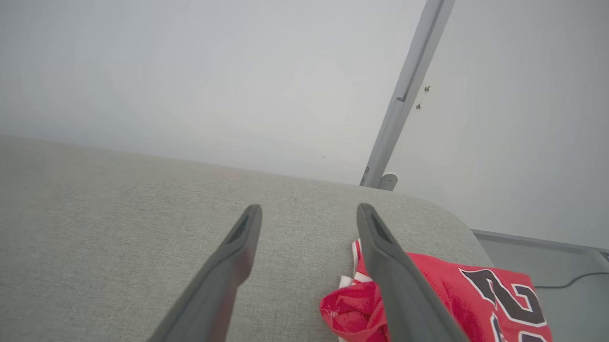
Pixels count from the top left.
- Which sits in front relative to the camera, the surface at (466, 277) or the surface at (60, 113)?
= surface at (466, 277)
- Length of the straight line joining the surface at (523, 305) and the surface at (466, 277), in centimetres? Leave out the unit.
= 6.0
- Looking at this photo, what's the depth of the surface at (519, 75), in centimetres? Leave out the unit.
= 50.3
